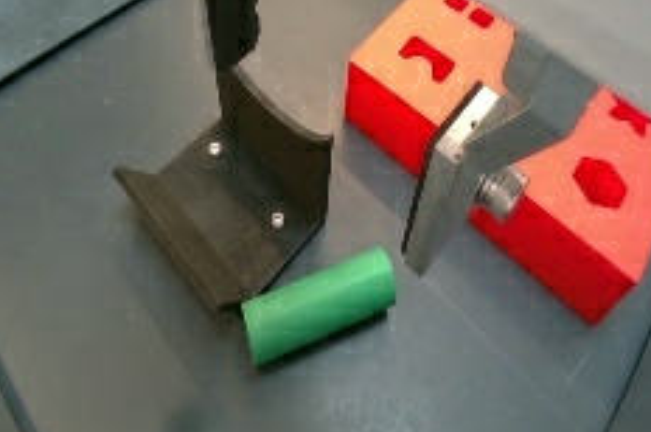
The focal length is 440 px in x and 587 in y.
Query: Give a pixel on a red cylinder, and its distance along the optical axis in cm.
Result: No red cylinder in view, so I can't say.
